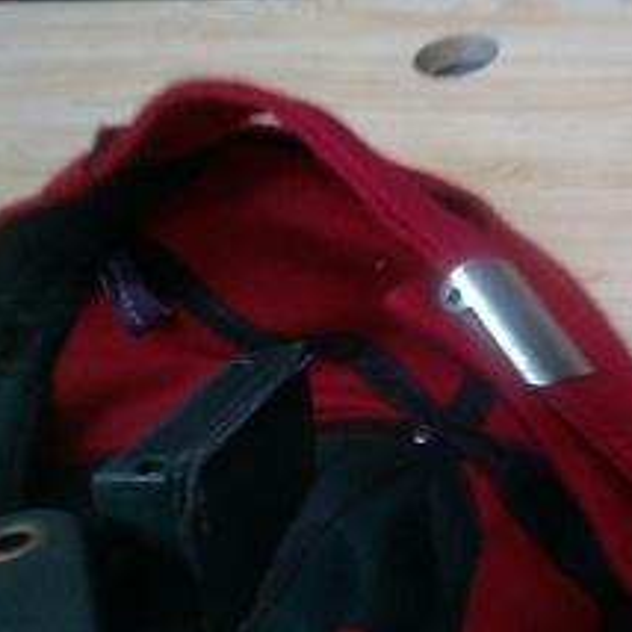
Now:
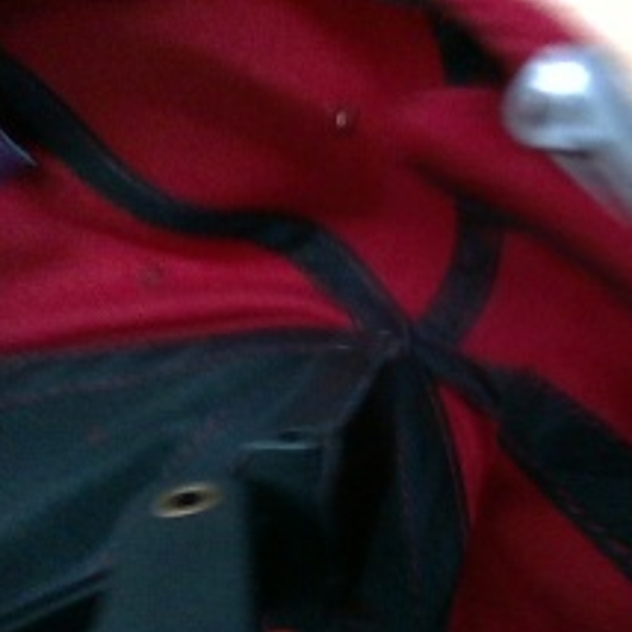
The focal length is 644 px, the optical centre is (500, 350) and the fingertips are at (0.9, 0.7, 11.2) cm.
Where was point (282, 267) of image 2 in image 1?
[343, 374]
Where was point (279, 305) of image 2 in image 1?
[343, 403]
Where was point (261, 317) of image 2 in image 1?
[330, 412]
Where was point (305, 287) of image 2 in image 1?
[362, 388]
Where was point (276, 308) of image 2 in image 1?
[341, 405]
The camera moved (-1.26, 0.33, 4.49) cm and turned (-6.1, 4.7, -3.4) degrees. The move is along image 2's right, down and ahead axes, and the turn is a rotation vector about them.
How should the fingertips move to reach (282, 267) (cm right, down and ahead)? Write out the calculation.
In image 1: (343, 374)
Lens distortion: small
Corrected for the turn = (343, 374) rotated by (6.1, -4.7, 3.4) degrees = (286, 294)
Shift in y = 294 − 267 = 27 px
Pixels from centre = 294 − 350 = -56 px
Depth = (focal length × move down − pixels from centre × move ahead) ÷ shift = (644 × 0.33 − (-56) × 4.49) ÷ 27 = (212.52 − (-251.44)) ÷ 27 = 463.96 ÷ 27 = 17.2 cm
Right of the camera = (x − centre x) × depth ÷ focal length = (282 − 500) × 17.2 ÷ 644 = -5.8 cm
Down from the camera = (y − centre y) × depth ÷ focal length = (267 − 350) × 17.2 ÷ 644 = -2.2 cm
Offset = (right, down, depth) − fingertips = (-5.8, -2.2, 17.2) − (0.9, 0.7, 11.2) = (-6.7, -2.9, 6.0) cm
Between the fingers? no
